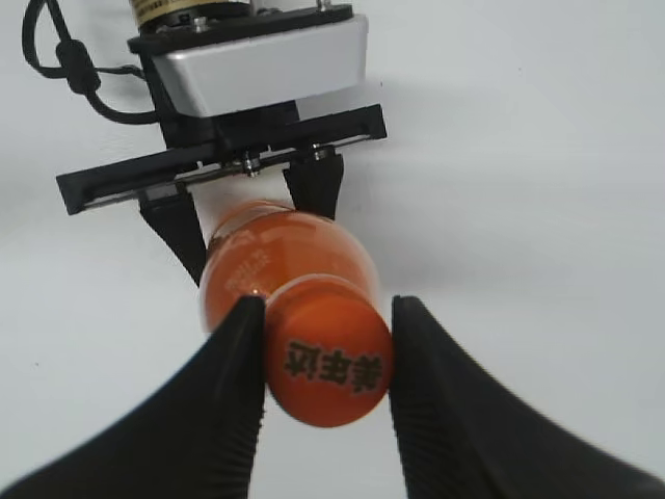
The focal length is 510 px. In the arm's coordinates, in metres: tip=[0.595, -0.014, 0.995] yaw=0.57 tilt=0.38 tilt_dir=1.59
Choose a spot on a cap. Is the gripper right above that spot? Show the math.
Cap: at (327, 362)
Going straight down, the gripper lands at: (330, 337)
Gap right in the picture ~ -0.004 m
Gap up in the picture ~ 0.000 m
Picture right, in the arm's axes = (cos(yaw), sin(yaw)) = (cos(0.57), sin(0.57)) = (0.842, 0.540)
Picture up, in the arm's axes = (-sin(yaw), cos(yaw)) = (-0.540, 0.842)
Move = gap right * picture right + gap up * picture up = -0.004 * (0.842, 0.540) + 0.000 * (-0.540, 0.842) = (-0.003, -0.002) m
Target = tip + move = (0.595, -0.014) + (-0.003, -0.002) = (0.592, -0.016) m
Length of the move = sqrt((-0.003)**2 + (-0.002)**2) = 0.004 m
Lined up (within 0.02 m)? 0.004 < 0.02, so yes
